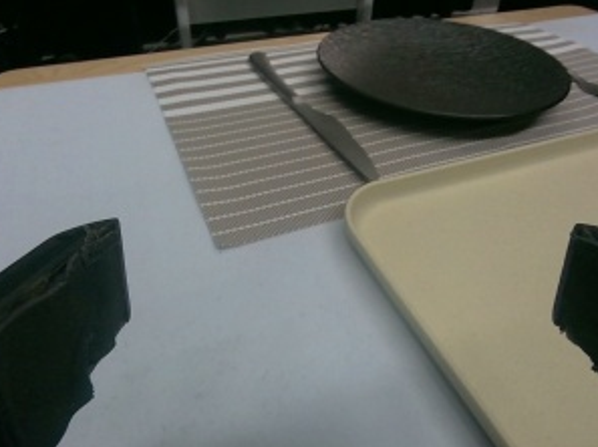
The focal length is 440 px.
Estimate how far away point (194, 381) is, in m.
0.17
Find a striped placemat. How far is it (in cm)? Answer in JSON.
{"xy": [274, 184], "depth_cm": 27.1}
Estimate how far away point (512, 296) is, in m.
0.21
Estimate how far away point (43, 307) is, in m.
0.06
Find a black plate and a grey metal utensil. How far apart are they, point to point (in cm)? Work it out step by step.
Black plate: pixel (458, 71), depth ≈ 38.9 cm
Grey metal utensil: pixel (331, 129), depth ≈ 31.9 cm
Difference in the image plane ≈ 13.6 cm
Depth difference = 38.9 − 31.9 = 7.0 cm
Straight-line distance = √(difference in the image plane² + depth difference²) = √(13.6² + 7.0²) = 15.3 cm
